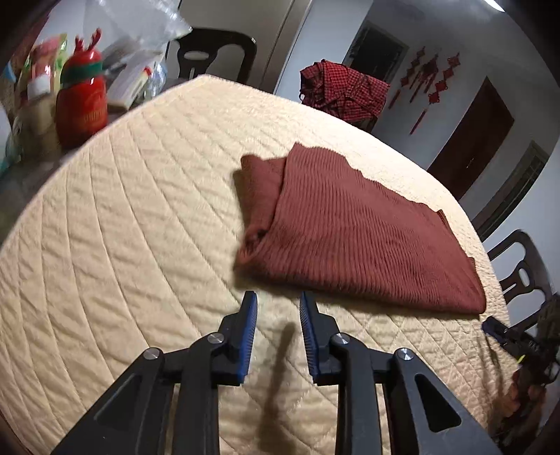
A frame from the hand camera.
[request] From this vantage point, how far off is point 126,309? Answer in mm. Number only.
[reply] 97
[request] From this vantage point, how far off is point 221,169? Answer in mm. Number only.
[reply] 203
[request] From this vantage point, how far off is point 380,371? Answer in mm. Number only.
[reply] 62
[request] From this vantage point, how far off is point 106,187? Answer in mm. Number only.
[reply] 141
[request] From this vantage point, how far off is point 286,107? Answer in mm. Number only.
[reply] 427
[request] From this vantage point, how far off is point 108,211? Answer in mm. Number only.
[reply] 129
